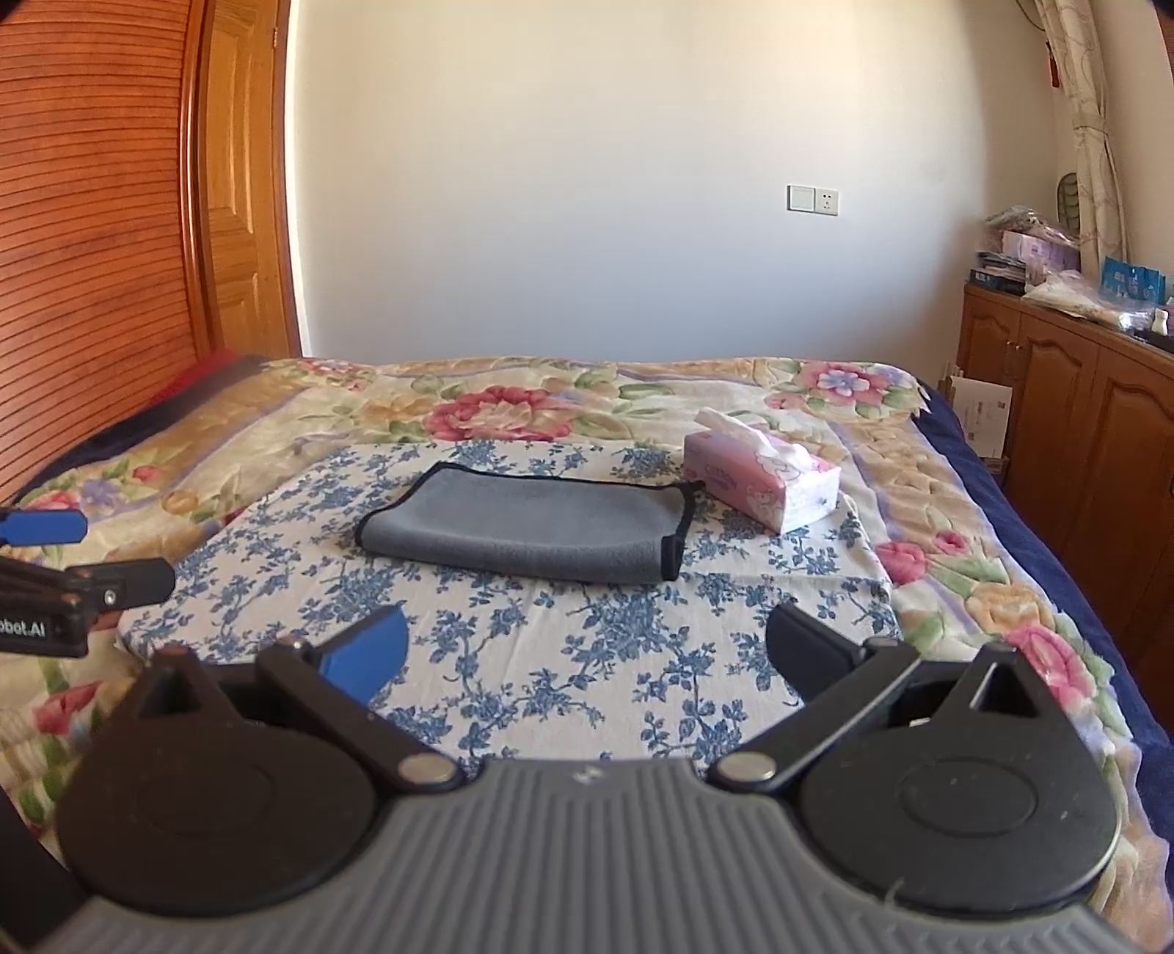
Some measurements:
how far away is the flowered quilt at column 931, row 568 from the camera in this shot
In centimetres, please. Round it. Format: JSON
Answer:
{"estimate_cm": 47}
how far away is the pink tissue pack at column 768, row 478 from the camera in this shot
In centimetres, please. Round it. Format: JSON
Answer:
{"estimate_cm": 49}
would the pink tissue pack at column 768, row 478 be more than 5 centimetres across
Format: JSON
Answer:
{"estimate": true}
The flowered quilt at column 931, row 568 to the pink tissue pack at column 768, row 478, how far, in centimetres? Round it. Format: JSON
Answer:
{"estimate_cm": 20}
